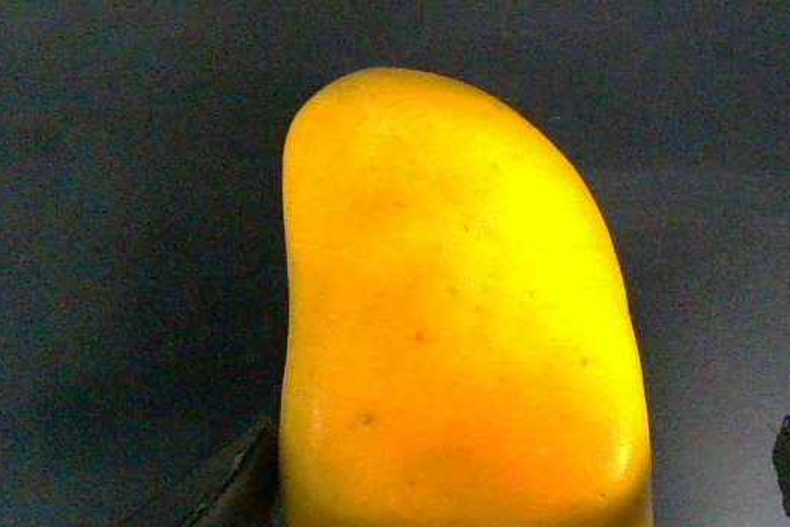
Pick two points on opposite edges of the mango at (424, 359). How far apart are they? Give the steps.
Physical size: about 5.3 cm
Endpoints: (286, 359), (638, 359)
Size in pixels = 638 - 286 = 352 px
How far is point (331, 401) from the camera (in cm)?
8.1
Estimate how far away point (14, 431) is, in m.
0.13
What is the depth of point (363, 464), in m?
0.08
